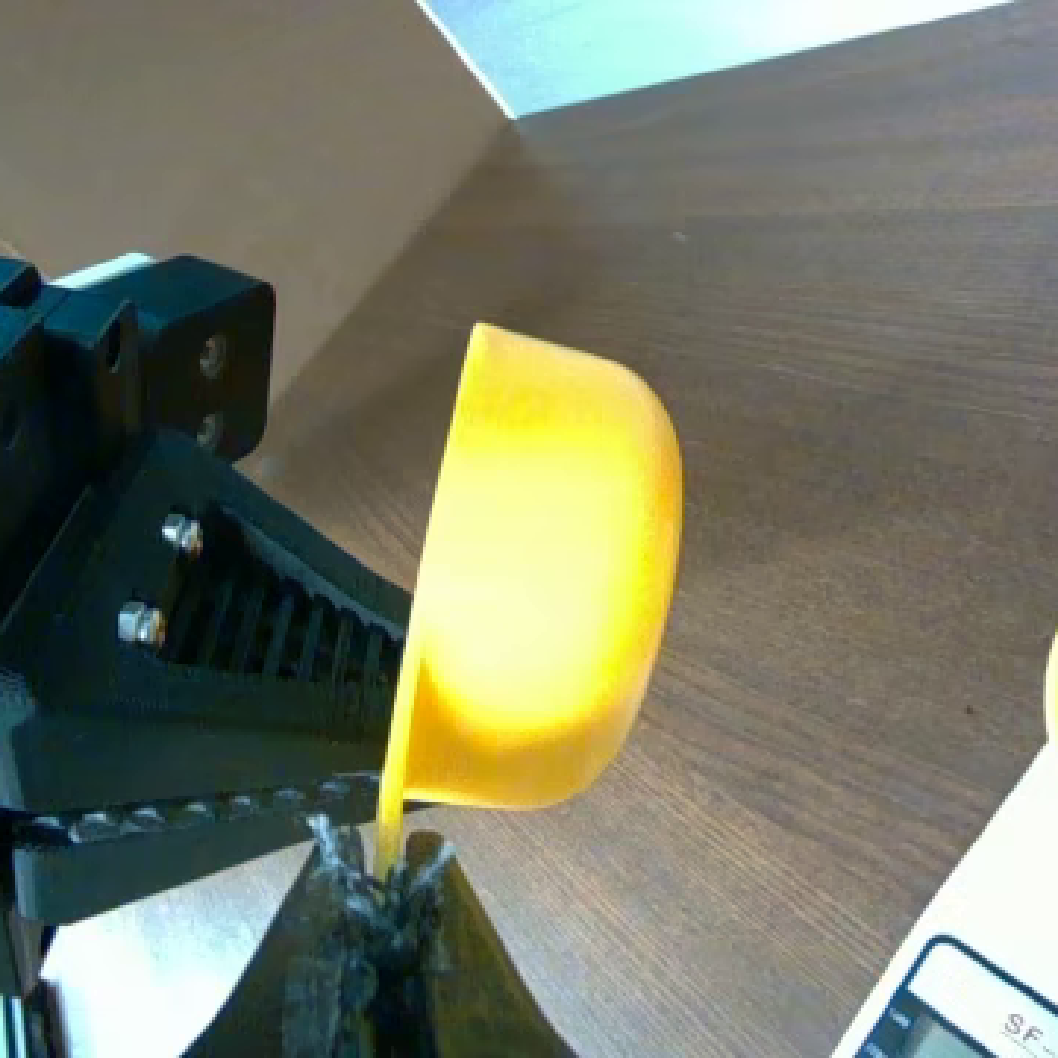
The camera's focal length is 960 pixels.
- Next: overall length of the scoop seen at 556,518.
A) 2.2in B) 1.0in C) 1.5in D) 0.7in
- A)
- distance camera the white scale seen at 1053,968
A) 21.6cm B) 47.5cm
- A)
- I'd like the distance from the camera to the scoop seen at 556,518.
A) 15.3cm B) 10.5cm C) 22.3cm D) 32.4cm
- B)
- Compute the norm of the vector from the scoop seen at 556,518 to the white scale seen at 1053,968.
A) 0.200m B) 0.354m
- A)
